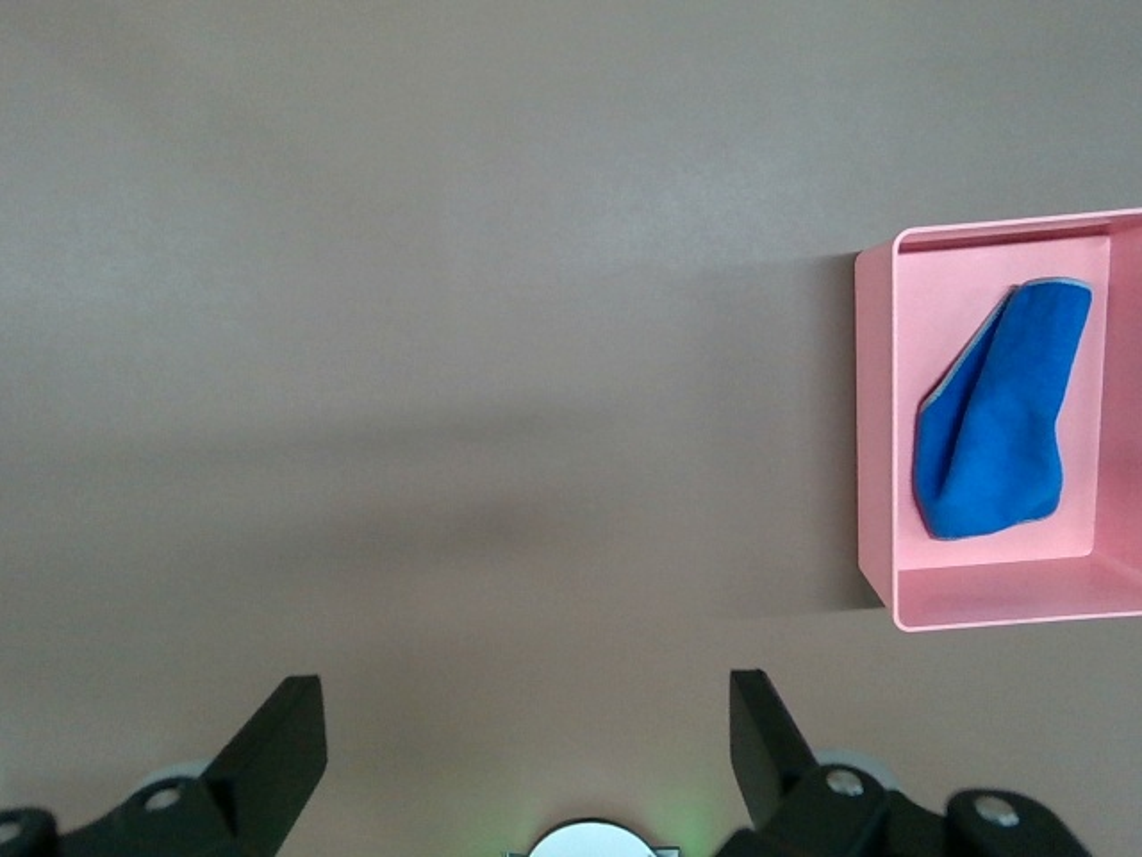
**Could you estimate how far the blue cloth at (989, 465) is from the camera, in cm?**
60 centimetres

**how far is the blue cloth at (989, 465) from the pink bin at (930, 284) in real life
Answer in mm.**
167 millimetres

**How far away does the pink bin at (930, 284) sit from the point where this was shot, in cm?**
61 centimetres

